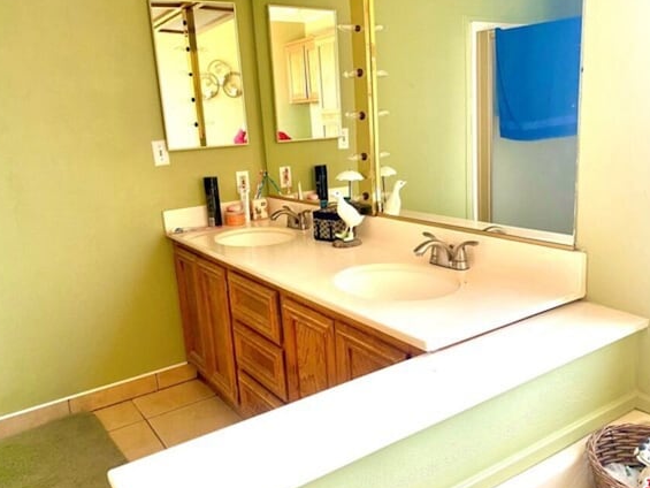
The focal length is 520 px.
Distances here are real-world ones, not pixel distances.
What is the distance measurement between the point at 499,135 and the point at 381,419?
1136 mm

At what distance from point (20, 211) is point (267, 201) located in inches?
47.2

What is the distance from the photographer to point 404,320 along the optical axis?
129cm

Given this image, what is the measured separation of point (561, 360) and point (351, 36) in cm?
154

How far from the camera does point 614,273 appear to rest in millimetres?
1323

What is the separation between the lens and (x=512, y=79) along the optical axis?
1629 millimetres

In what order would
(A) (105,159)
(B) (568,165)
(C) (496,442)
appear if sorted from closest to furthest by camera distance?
(C) (496,442) < (B) (568,165) < (A) (105,159)

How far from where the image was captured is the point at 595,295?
1385 millimetres

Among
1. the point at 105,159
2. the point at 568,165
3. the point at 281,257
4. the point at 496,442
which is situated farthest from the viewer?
the point at 105,159

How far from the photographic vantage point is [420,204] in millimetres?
2032

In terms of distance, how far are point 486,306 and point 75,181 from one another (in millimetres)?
1938

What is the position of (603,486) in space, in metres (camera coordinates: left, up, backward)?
(-0.61, -0.53, -1.11)

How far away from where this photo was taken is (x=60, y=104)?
2316 mm

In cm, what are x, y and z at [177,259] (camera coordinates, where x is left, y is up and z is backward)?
(75, -8, -265)

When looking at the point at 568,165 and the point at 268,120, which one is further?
the point at 268,120

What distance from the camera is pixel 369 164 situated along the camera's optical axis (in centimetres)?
215

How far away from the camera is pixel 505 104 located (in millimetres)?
1667

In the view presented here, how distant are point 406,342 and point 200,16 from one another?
6.92ft

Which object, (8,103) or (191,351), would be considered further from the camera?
(191,351)

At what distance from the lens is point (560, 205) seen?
1455mm

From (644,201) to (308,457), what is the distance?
994 mm

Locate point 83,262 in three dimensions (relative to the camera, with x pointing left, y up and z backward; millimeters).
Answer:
(1149, -90, -2478)

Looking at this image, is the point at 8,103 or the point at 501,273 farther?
the point at 8,103
